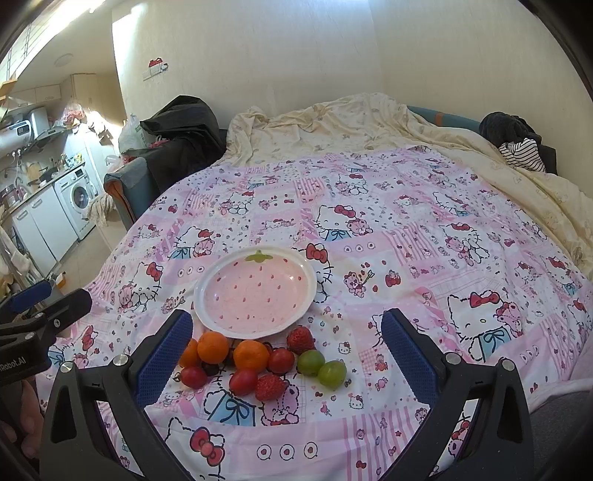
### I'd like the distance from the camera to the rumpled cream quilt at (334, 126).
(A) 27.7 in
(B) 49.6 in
(B) 49.6 in

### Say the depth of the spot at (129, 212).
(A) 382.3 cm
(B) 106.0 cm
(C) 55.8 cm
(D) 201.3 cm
(C) 55.8 cm

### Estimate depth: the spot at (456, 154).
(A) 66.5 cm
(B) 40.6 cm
(A) 66.5 cm

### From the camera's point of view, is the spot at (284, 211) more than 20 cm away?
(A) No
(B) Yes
(B) Yes

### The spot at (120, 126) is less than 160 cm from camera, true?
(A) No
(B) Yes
(A) No

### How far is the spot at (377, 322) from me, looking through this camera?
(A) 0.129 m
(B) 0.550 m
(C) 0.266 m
(C) 0.266 m

